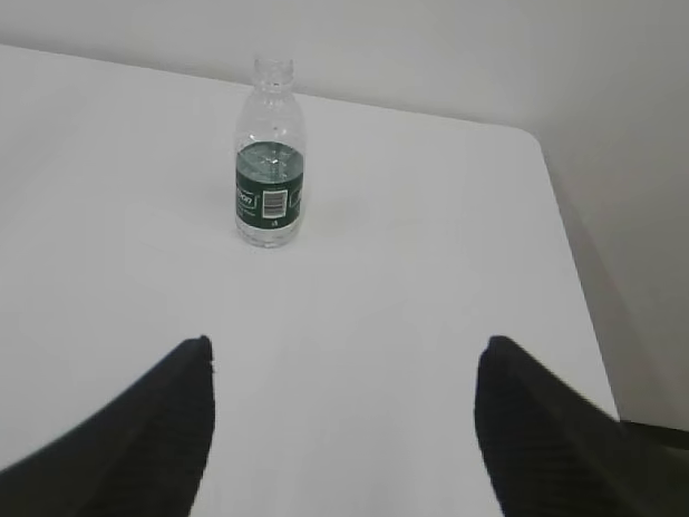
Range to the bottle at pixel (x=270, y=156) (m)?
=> approx. 0.439 m
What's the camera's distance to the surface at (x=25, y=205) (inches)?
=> approx. 20.0 in
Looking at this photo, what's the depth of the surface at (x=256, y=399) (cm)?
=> approx. 39.9 cm
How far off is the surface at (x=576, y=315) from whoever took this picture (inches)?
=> approx. 19.4 in
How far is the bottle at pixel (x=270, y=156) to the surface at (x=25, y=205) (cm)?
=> approx. 24.6 cm
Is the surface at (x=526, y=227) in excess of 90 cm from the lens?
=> no
